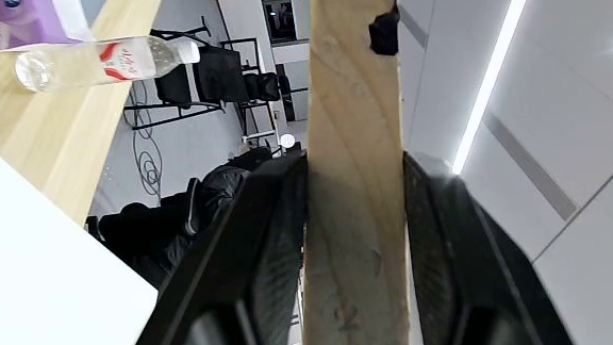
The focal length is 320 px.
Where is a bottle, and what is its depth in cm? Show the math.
Location: (52, 67)
Edge pixels: (105, 41), (109, 83)
Apparent size = √((109 - 105)² + (83 - 41)²) = 42 px
Physical size ≈ 5.9 cm
Depth = focal length · physical size / apparent size = 320 · 5.9 / 42 = 45.0 cm
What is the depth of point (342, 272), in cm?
8.7
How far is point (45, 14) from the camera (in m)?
0.417
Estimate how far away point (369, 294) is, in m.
0.087
